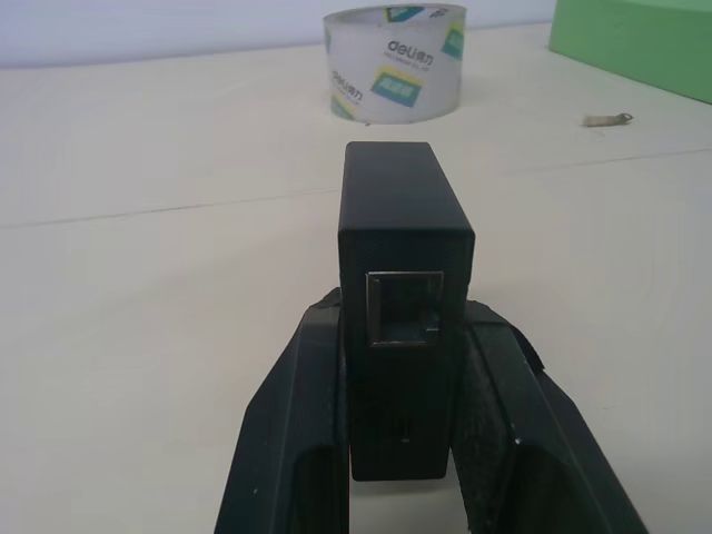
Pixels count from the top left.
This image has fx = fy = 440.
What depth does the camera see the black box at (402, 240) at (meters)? Depth: 0.07 m.
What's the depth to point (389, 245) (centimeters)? Estimated at 7 cm.
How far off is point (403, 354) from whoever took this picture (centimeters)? About 7 cm from the camera.
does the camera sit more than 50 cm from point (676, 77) nope
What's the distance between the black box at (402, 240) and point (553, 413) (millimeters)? Estimated: 33 mm.
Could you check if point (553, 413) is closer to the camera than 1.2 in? nope
